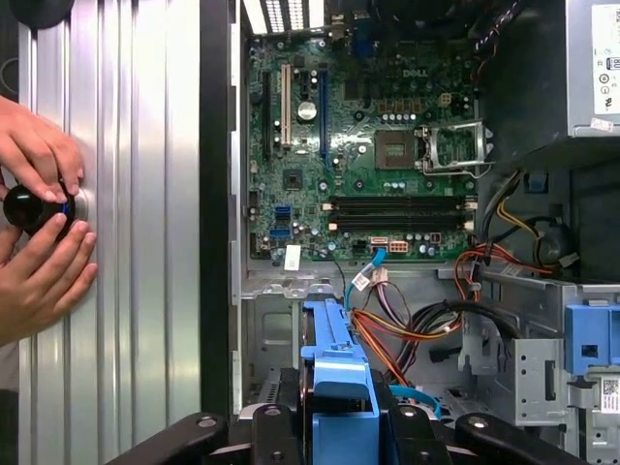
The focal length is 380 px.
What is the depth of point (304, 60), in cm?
41.7
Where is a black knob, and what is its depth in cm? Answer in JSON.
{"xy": [26, 212], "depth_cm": 39.1}
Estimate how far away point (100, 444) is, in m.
0.437
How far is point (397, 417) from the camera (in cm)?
10.8
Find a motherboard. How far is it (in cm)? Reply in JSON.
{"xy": [360, 144], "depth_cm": 41.5}
